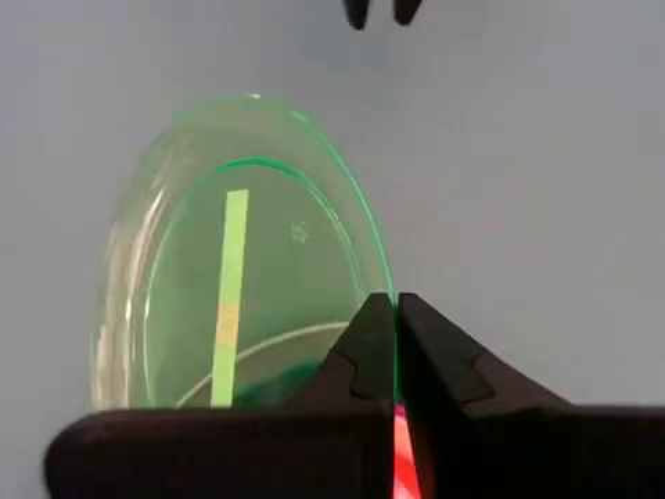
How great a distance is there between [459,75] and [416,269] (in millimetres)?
118

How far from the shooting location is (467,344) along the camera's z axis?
78 mm

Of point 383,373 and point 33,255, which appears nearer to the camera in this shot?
point 383,373

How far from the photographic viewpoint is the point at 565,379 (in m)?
0.264

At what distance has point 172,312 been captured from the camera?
10.18 inches

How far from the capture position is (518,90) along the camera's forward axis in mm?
264

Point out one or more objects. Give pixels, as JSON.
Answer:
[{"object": "small translucent lime green plate", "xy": [240, 264]}]

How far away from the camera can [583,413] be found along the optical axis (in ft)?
0.124

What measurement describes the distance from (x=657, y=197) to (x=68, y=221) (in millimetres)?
349

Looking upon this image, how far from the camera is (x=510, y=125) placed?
26.4 cm

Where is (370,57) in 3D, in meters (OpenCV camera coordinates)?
(0.023, -0.113, 0.263)

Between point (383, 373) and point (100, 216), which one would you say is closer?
point (383, 373)

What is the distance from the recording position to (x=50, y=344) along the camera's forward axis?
0.257m

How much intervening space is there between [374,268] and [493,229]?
75 mm

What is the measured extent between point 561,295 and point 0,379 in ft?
1.075

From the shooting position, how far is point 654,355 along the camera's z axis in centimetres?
26.5

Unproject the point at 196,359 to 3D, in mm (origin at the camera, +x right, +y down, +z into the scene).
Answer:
(-77, 63, 257)
